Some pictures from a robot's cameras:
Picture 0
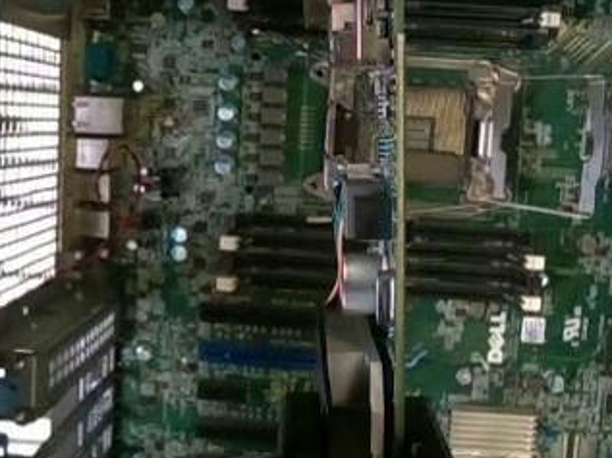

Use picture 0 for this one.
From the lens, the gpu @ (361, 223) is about 14.5 centimetres away.
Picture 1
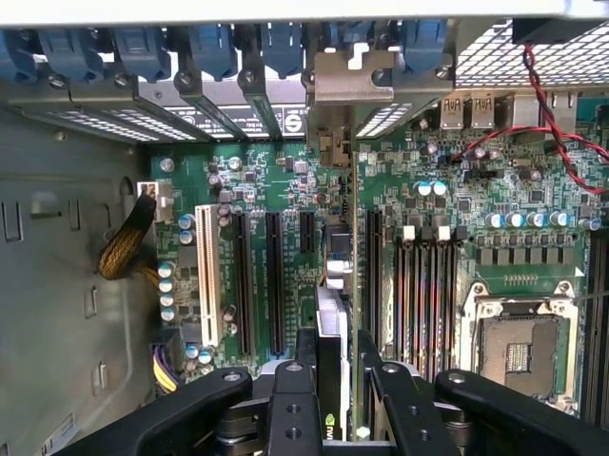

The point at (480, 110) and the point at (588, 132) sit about 7.8 centimetres from each other.
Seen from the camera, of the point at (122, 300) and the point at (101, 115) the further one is the point at (122, 300).
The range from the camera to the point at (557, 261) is 23.1 centimetres.
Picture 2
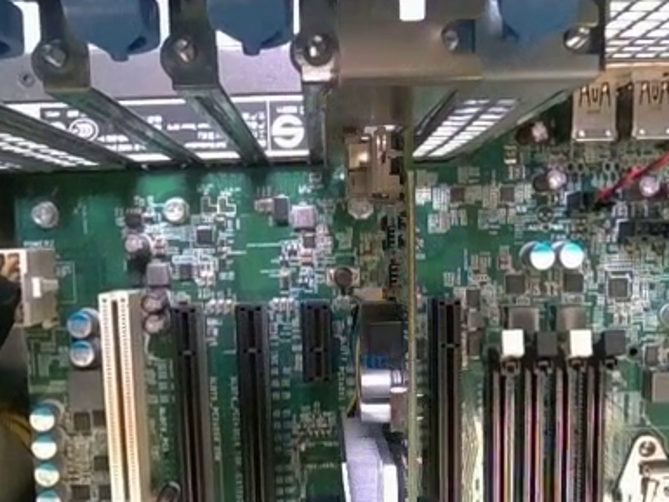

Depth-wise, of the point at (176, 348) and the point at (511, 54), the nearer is the point at (511, 54).
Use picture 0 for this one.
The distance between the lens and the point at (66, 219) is 35.9 centimetres.
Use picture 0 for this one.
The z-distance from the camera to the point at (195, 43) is 37.3 centimetres.
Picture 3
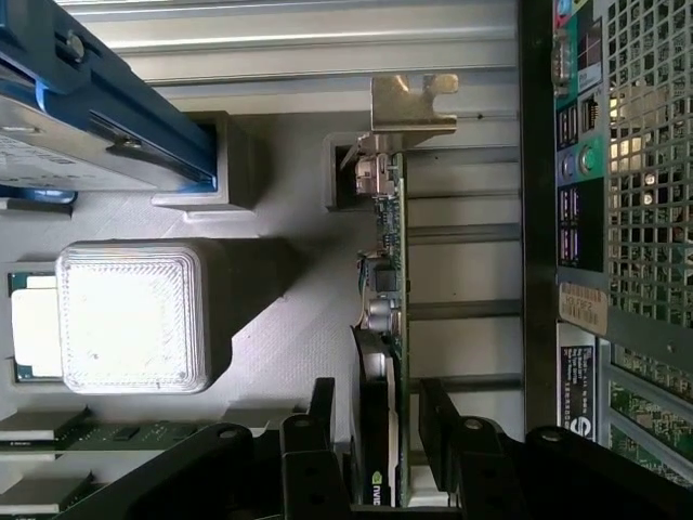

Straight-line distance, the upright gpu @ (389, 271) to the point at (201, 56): 15.7 centimetres.
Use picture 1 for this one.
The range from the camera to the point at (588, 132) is 22.8 centimetres.
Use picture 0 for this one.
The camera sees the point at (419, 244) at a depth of 37.7 centimetres.
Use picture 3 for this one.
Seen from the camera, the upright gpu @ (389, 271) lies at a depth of 14.1 centimetres.
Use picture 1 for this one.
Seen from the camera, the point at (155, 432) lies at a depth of 7.8 centimetres.
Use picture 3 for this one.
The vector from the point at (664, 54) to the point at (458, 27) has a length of 10.5 centimetres.
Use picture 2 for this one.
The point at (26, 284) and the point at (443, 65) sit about 14.0 centimetres from each other.
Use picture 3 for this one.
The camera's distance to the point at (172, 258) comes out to 7.4 centimetres.
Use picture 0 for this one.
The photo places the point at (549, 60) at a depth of 36.2 centimetres.
